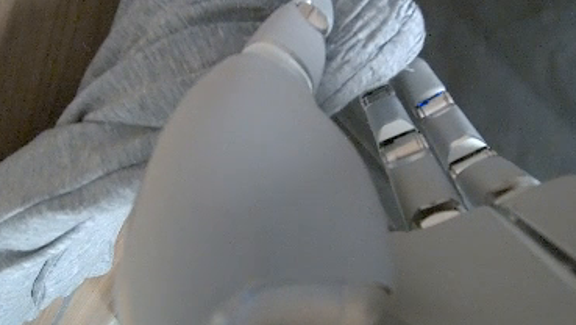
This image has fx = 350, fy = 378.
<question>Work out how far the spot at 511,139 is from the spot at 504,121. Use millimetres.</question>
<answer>23 mm.</answer>
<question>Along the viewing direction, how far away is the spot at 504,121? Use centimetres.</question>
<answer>44 cm.</answer>
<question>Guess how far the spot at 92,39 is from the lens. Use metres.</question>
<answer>0.19 m.</answer>
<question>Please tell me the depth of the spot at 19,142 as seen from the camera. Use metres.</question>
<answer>0.20 m.</answer>
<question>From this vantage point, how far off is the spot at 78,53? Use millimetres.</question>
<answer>190 mm.</answer>
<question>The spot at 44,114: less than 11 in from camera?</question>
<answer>Yes.</answer>
